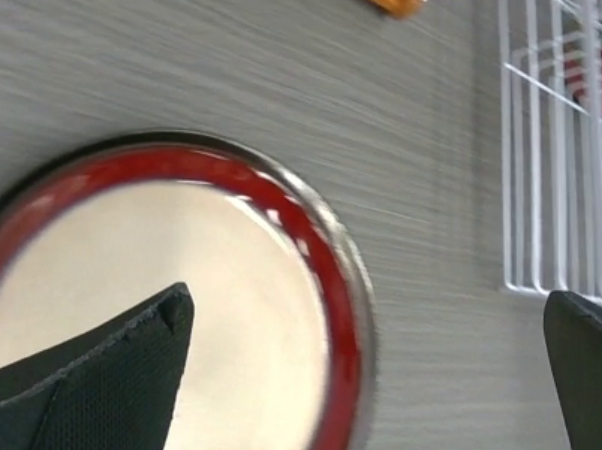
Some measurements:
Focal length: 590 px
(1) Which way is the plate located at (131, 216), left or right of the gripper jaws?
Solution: left
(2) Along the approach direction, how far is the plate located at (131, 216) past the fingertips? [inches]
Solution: 3.9
